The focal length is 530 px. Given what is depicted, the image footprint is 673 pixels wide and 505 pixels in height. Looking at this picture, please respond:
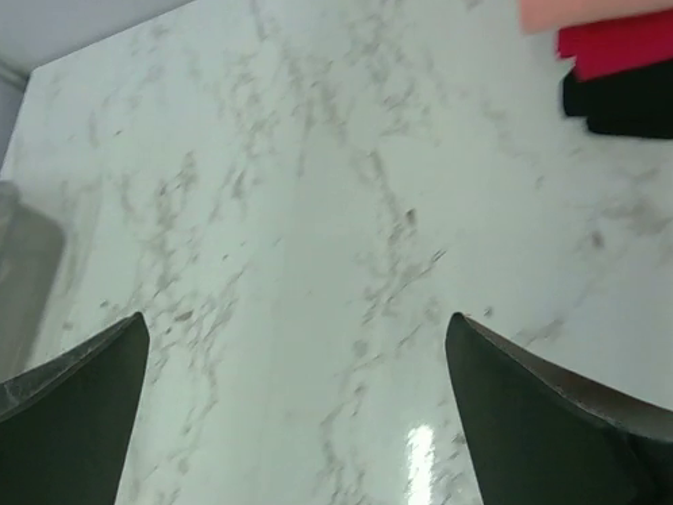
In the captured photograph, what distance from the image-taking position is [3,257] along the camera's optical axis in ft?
1.871

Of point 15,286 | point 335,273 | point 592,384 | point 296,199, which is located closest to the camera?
point 592,384

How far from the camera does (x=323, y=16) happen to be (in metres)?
0.525

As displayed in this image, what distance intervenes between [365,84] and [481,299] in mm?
224

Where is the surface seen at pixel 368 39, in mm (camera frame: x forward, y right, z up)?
(486, 29, 195)

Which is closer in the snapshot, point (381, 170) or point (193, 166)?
point (381, 170)

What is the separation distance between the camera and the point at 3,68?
0.833 meters

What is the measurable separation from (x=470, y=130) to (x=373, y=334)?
0.559 ft

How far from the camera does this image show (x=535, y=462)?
97 mm

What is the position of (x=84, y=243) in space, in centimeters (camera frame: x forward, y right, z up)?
(61.7, -30.4, 1.1)

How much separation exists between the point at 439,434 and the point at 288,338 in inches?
5.64

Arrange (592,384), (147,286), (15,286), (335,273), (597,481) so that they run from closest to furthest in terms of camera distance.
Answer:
1. (597,481)
2. (592,384)
3. (335,273)
4. (147,286)
5. (15,286)

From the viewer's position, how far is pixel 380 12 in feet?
1.605

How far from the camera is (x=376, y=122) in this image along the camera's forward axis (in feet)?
1.487

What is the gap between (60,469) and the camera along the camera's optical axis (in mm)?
93

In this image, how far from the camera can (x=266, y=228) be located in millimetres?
479

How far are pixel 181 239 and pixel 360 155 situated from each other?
0.207 metres

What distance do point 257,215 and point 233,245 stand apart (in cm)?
3.7

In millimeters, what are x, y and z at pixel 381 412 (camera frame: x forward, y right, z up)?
(373, 31, -112)

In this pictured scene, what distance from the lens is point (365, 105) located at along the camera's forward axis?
46.5 centimetres

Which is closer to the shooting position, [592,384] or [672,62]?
[592,384]

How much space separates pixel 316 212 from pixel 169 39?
36.7 centimetres

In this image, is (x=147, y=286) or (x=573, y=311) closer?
(x=573, y=311)
